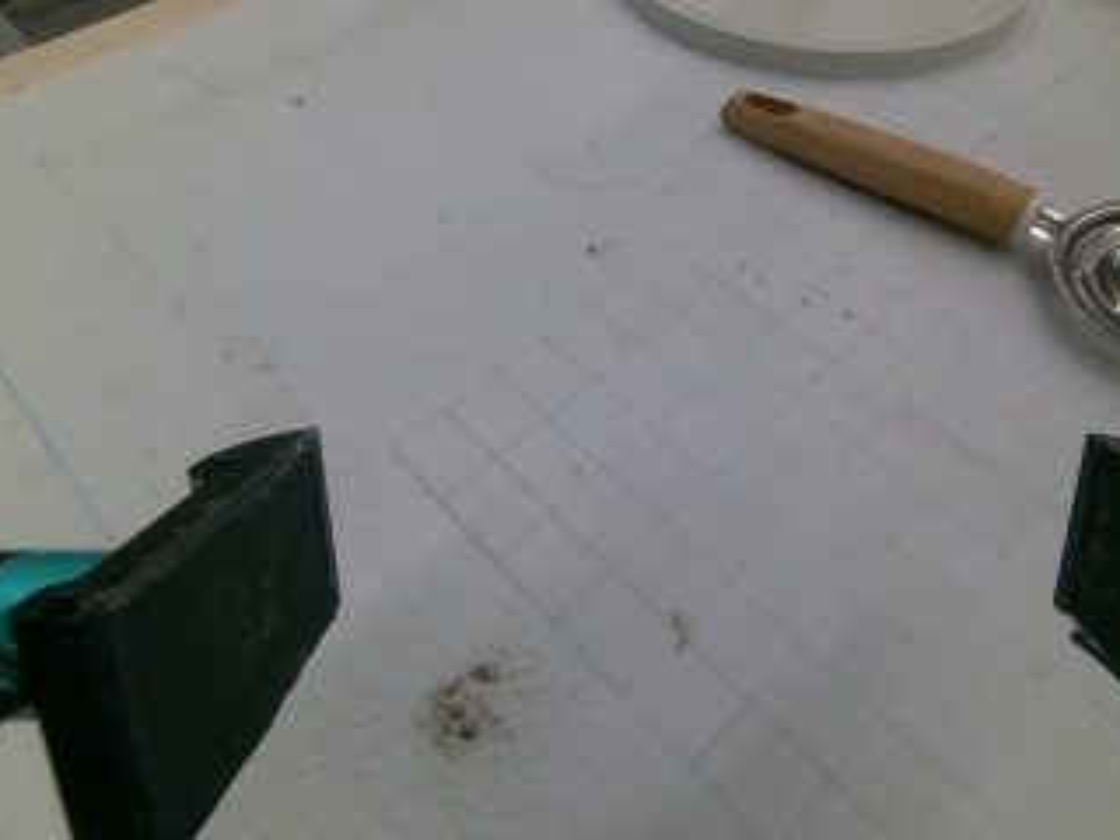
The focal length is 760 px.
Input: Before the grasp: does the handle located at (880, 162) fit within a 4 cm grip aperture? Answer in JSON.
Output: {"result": true}
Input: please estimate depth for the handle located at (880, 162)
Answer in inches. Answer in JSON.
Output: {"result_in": 10.6}
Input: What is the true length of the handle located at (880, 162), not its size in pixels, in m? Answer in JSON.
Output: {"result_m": 0.114}
